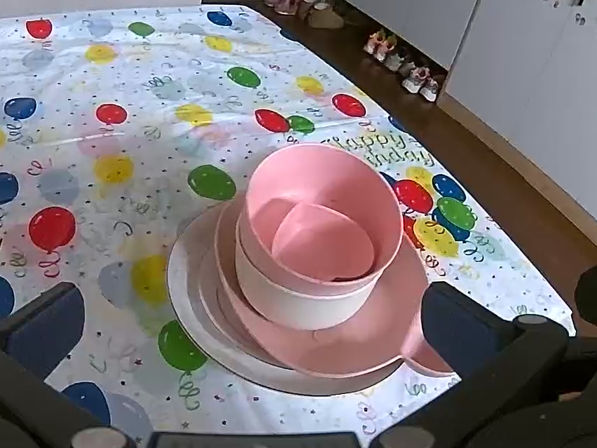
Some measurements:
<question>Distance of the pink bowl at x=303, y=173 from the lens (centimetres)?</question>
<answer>39.2 cm</answer>
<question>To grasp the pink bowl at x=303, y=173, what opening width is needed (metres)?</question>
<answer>0.114 m</answer>
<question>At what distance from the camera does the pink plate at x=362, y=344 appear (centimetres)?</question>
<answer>37.0 cm</answer>
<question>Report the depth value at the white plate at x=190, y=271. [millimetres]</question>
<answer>400 mm</answer>
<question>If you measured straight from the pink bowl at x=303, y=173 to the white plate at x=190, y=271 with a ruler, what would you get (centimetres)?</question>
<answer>11.5 cm</answer>
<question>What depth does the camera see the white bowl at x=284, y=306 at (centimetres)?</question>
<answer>35.0 cm</answer>
